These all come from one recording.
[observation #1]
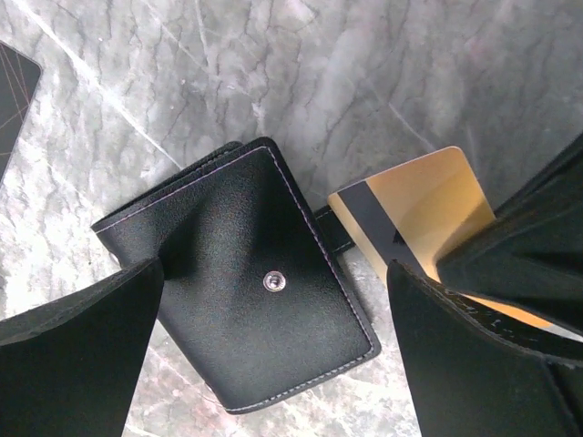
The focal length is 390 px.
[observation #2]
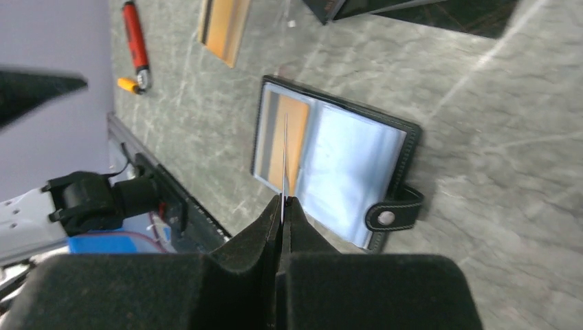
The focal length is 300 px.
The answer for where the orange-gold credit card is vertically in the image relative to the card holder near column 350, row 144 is up.
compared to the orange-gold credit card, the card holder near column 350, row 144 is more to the right in this shot.
